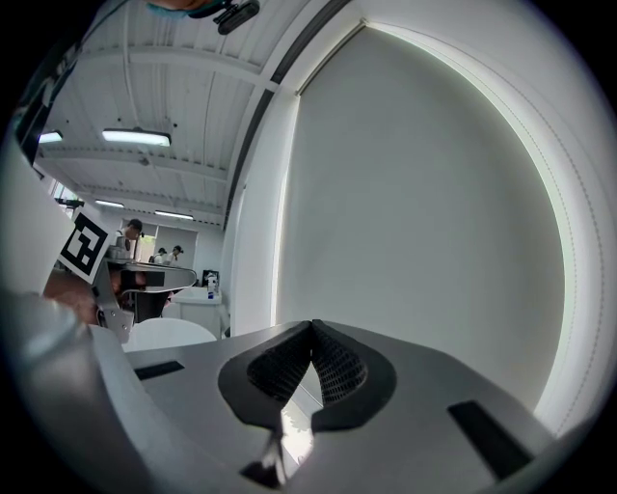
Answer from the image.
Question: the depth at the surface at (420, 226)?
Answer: 8.0 in

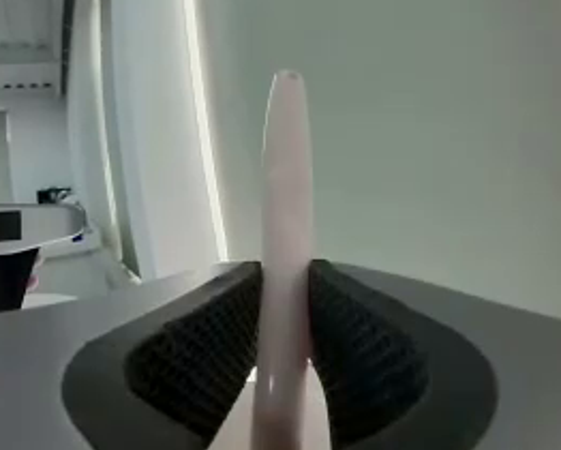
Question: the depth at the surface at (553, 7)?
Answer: 7.3 in

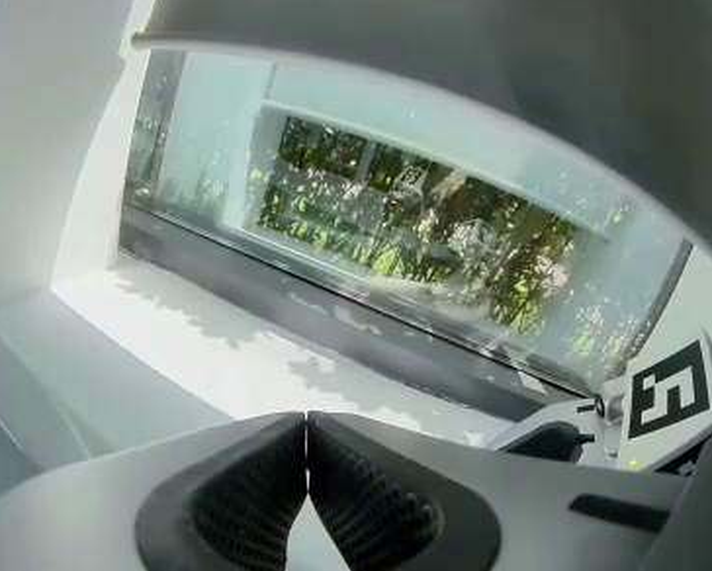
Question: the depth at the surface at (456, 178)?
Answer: 20.9 in

